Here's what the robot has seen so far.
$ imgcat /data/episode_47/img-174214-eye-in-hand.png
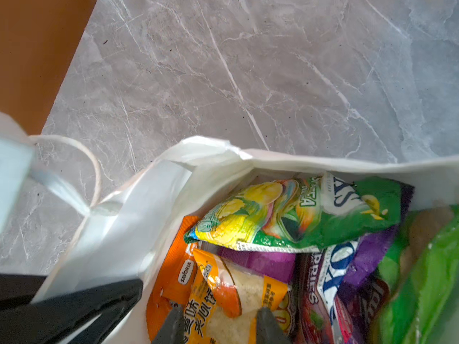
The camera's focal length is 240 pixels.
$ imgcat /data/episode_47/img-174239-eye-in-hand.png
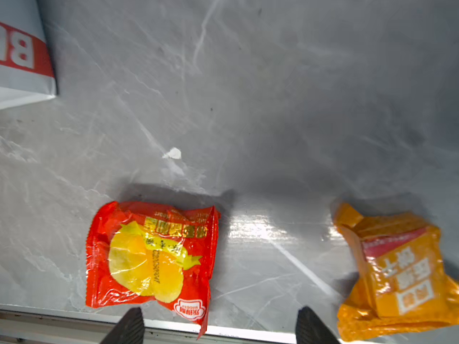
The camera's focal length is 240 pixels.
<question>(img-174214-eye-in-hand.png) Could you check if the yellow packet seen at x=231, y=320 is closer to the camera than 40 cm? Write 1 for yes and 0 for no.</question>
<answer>1</answer>
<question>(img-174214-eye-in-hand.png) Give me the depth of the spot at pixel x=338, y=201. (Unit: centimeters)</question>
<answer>17.8</answer>
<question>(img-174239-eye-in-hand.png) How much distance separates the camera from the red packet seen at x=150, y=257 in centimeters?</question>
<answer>14.8</answer>
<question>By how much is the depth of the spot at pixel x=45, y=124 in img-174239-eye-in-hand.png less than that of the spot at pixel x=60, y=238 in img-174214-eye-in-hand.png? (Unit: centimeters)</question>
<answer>23.9</answer>
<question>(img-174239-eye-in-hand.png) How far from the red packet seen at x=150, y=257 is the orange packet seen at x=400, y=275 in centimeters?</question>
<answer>13.3</answer>
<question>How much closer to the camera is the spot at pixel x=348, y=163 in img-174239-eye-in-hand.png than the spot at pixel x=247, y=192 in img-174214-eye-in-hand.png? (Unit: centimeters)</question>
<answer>7.7</answer>
